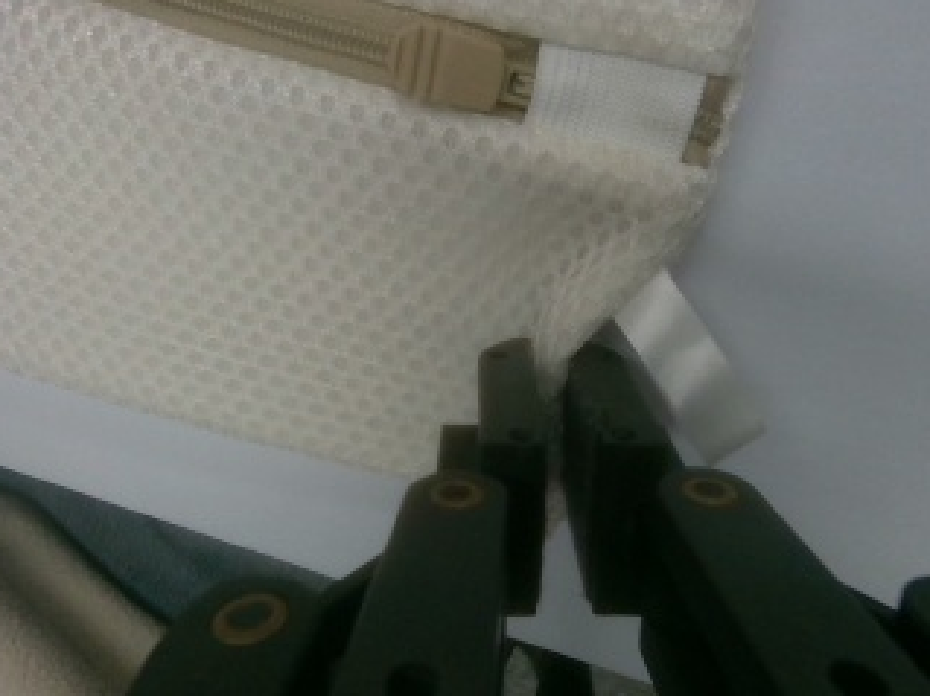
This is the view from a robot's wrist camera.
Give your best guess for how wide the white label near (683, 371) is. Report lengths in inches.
0.4 inches.

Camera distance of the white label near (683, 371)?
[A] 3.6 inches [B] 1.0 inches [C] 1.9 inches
A

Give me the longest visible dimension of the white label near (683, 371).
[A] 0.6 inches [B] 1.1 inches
B

